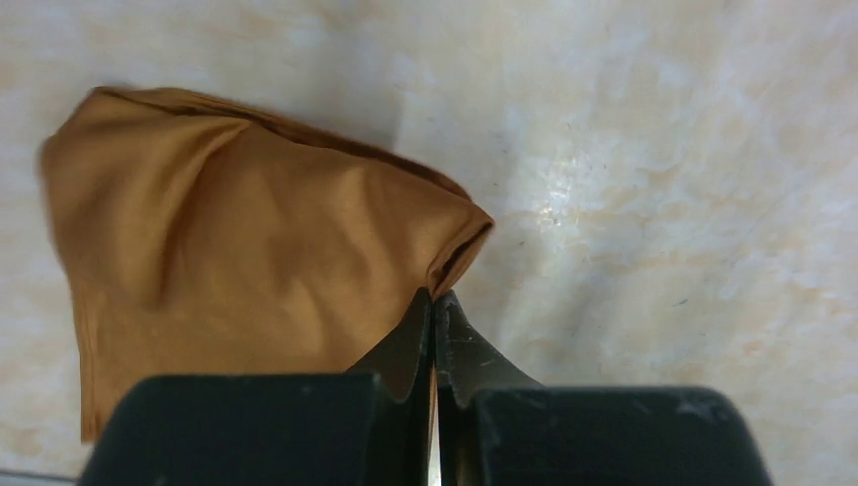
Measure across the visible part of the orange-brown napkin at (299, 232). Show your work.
Actual size ~ 23.3 cm
Endpoints: (65, 268), (478, 206)
Size in the image = sqrt((478 - 65)**2 + (268 - 206)**2) = 418 px
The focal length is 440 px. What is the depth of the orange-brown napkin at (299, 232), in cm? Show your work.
Distance = focal length * actual size / size in the image = 440 * 23.3 / 418 = 24.5 cm
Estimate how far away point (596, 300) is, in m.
0.284
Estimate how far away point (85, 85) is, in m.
0.215
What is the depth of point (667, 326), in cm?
29.6
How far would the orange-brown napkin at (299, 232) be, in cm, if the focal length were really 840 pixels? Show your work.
Distance = focal length * actual size / size in the image = 840 * 23.3 / 418 = 46.8 cm
